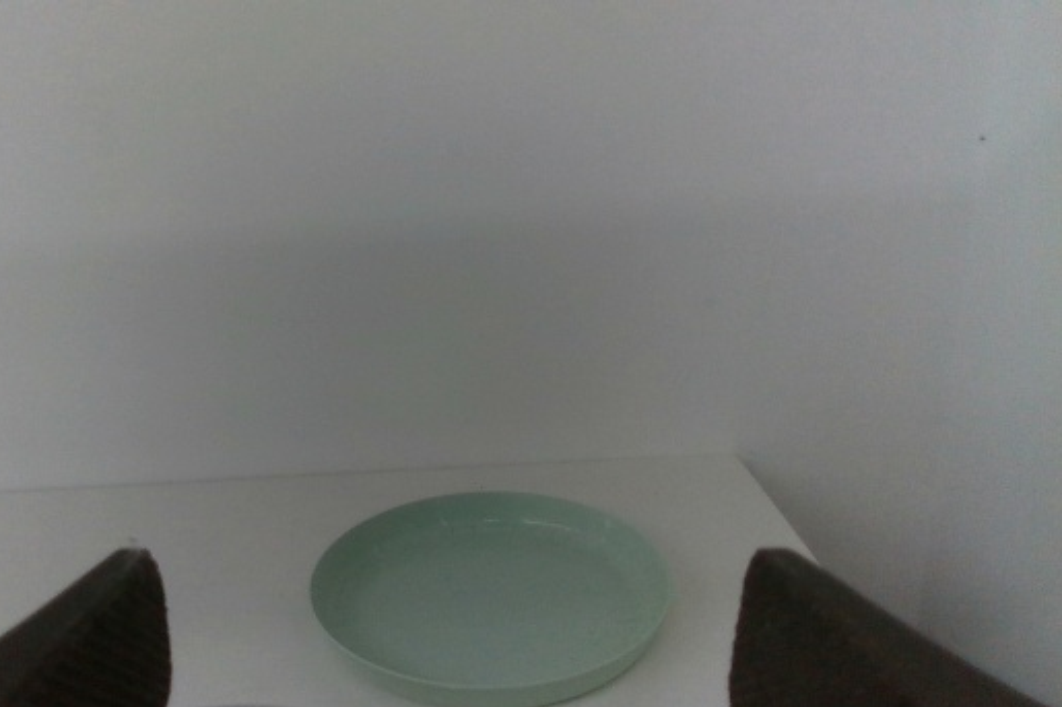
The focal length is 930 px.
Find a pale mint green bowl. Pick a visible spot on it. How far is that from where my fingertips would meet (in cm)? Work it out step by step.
Where the fingertips would meet: pixel (456, 617), depth ≈ 11.9 cm
Pale mint green bowl: pixel (493, 590), depth ≈ 49.9 cm
Ahead = object depth - fingertip depth = 49.9 - 11.9 = 38.0 cm
Right of the fingertips ≈ 4.1 cm
Down from the fingertips ≈ 8.7 cm
Straight-line distance = √(ahead² + right² + down²) = √(38.0² + 4.1² + 8.7²) = 39.2 cm
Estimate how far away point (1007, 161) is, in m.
0.558
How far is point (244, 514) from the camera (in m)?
0.593
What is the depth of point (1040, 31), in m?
0.525
